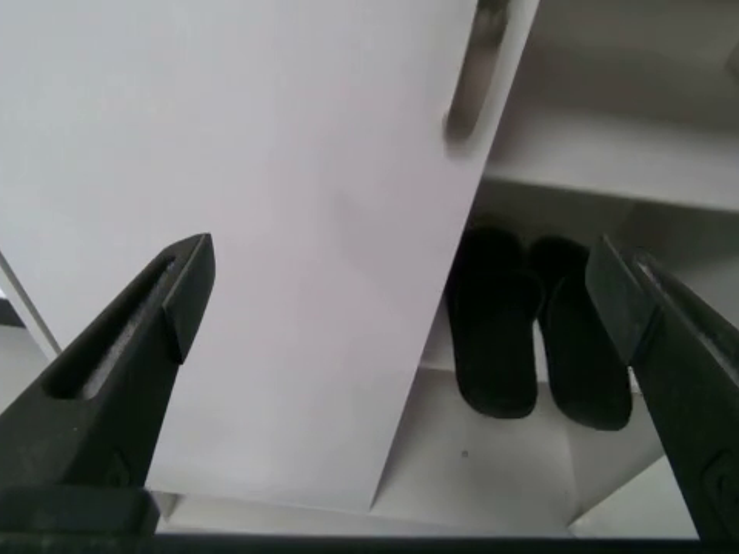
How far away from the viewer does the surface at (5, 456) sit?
about 6.4 centimeters
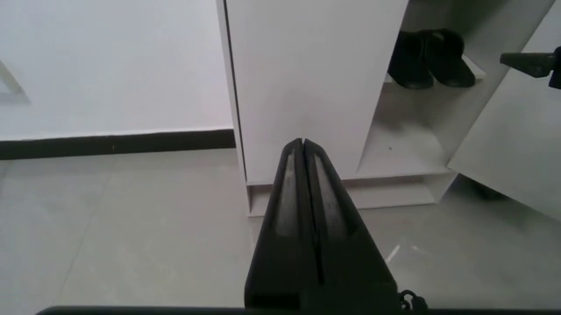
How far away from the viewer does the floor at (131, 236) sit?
about 63.1 centimeters
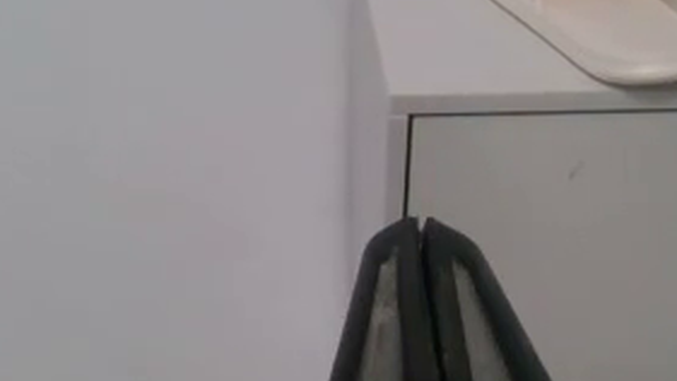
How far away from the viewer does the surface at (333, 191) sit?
about 65.9 centimeters
